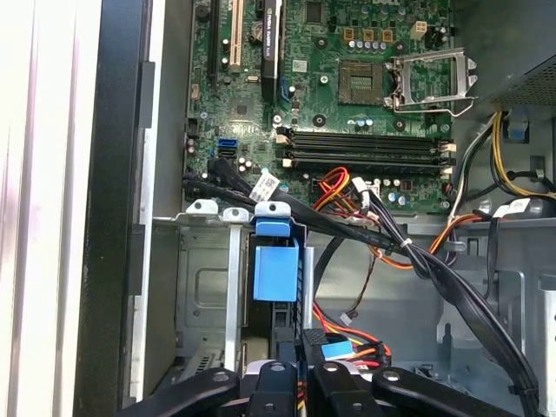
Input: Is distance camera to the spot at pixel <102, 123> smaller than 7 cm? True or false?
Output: false
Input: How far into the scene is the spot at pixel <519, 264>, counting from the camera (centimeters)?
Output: 22.8 cm
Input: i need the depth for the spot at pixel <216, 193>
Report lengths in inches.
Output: 10.0 in
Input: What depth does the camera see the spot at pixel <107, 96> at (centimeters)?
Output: 15.2 cm
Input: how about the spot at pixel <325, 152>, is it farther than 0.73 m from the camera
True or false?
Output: false
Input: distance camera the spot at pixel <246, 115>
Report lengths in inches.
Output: 12.4 in
